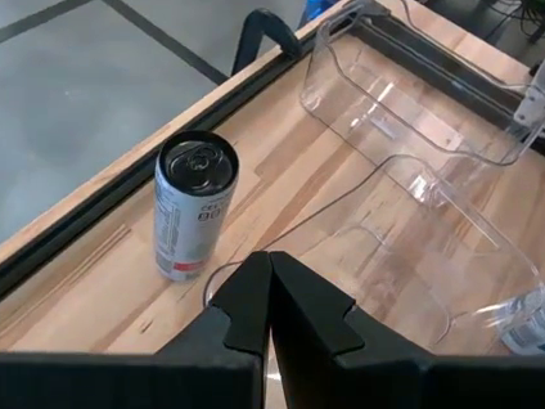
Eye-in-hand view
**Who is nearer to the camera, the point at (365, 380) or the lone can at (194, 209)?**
The point at (365, 380) is closer to the camera.

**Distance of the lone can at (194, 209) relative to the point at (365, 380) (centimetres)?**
My estimate is 23 cm.

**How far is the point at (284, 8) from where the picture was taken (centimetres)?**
It's about 215 cm away.

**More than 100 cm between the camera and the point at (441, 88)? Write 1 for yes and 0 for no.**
0

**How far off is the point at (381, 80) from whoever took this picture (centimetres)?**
I'd say 62 cm.

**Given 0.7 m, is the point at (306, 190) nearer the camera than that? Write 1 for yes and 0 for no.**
1

